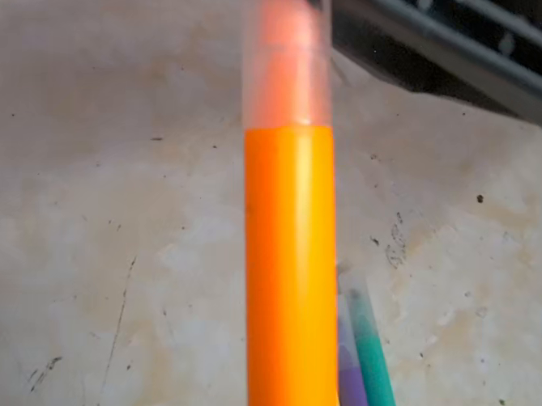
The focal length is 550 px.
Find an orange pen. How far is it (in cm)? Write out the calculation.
Pixel: (289, 140)
Endpoints: (247, 308), (336, 307)
Size in the image = √((336 − 247)² + (308 − 307)²) = 89 px
Physical size ≈ 1.4 cm
Depth = focal length × physical size ÷ size in the image = 550 × 1.4 ÷ 89 = 8.7 cm
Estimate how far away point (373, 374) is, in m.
0.27
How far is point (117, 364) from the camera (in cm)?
23.9
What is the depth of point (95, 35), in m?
0.34
